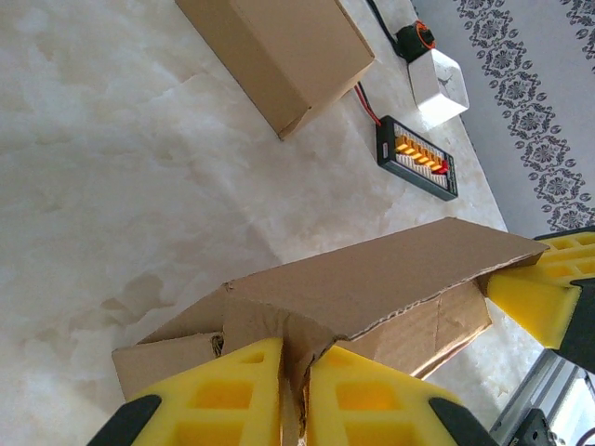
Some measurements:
Operator: distance camera the spot at (112, 258)
Robot: Roughly 24 centimeters.
Operator: Is the black charger board near (416, 158) more than 30 centimeters from where the picture was taken? Reply YES or NO.
Robot: YES.
Operator: Which is closer: the spot at (82, 245), the paper box near (372, 288)?
Robot: The paper box near (372, 288).
Operator: If I'm looking through this camera, how far away is the spot at (146, 162)?
Robot: Roughly 27 centimeters.
